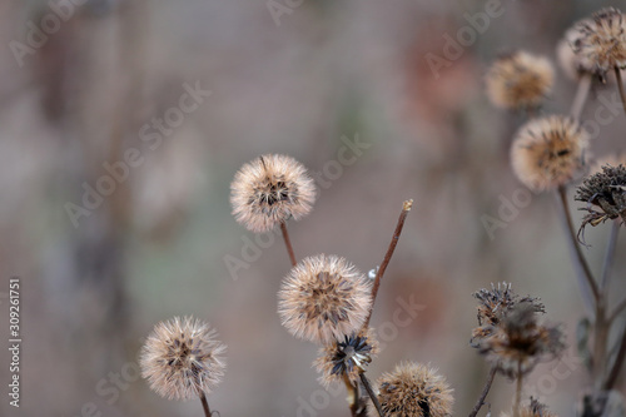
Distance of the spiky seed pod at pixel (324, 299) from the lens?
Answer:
0.175 m
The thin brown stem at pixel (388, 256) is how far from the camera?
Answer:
0.175 m
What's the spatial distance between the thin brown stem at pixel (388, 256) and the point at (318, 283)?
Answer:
0.016 m
